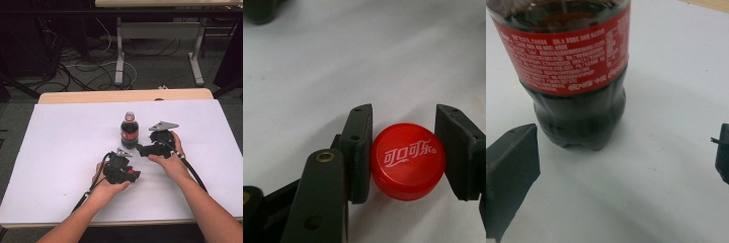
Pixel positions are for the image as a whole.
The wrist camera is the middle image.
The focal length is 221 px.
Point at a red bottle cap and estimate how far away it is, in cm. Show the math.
Location: (407, 163)
Opposite edges: (408, 122), (408, 200)
Apparent size = 200 - 122 = 78 px
Actual size ≈ 3.3 cm
Depth = focal length × actual size / apparent size = 221 × 3.3 / 78 = 9.3 cm
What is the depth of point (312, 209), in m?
0.05
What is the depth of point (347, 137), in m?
0.08
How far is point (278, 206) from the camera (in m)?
0.07
